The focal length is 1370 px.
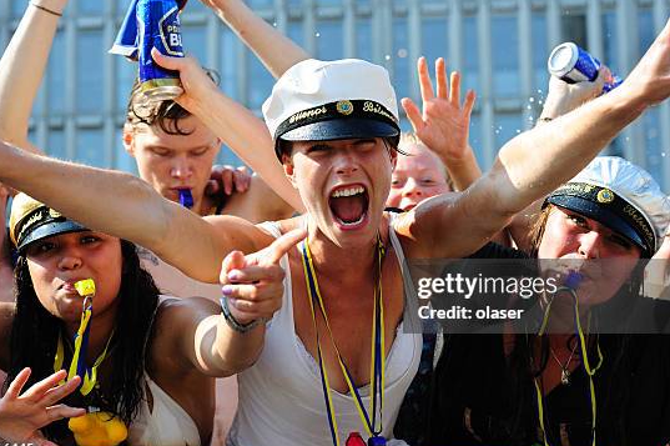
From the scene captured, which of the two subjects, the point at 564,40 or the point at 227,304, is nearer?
the point at 227,304

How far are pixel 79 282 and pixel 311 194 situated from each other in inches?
29.9

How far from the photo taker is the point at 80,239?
3.97 metres

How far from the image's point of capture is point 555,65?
468cm

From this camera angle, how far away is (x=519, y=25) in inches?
1038

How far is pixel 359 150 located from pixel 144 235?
60 cm

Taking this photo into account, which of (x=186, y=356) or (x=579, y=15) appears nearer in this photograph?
(x=186, y=356)

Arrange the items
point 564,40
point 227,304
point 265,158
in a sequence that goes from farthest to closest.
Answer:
1. point 564,40
2. point 265,158
3. point 227,304

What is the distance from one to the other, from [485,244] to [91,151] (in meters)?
23.3

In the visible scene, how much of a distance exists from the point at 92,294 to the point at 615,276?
1471 millimetres

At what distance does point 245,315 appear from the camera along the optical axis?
3252 mm

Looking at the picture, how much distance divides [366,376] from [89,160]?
2273cm

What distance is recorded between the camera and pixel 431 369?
3.86 metres

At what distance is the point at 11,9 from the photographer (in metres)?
27.3

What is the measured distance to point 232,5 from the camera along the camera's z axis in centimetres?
463

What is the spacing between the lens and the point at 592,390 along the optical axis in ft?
12.2

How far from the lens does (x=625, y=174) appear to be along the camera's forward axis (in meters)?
3.79

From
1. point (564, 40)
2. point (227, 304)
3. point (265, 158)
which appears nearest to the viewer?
point (227, 304)

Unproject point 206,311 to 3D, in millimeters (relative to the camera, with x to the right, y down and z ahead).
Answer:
(-360, 248, 3846)

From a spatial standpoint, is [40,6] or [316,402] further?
[40,6]

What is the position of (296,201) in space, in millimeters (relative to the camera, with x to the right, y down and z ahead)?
(-124, -68, 4398)

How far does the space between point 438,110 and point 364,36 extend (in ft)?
73.9

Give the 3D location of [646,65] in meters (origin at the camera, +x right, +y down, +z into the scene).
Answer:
(0.72, -0.36, 3.18)
